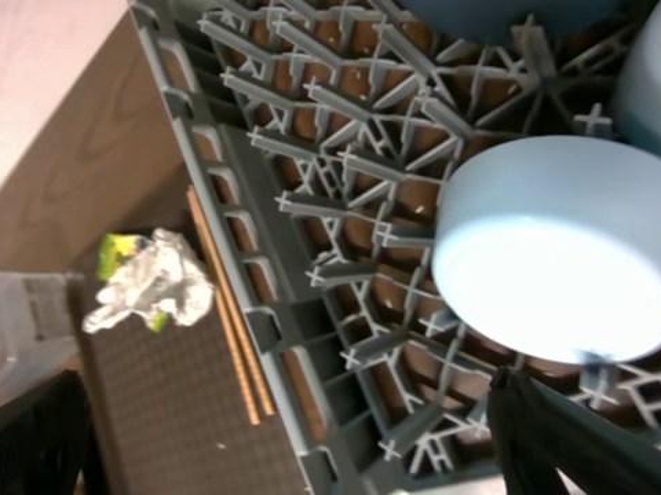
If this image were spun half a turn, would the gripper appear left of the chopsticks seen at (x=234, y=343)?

Yes

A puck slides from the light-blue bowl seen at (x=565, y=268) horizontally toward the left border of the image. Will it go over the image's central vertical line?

Yes

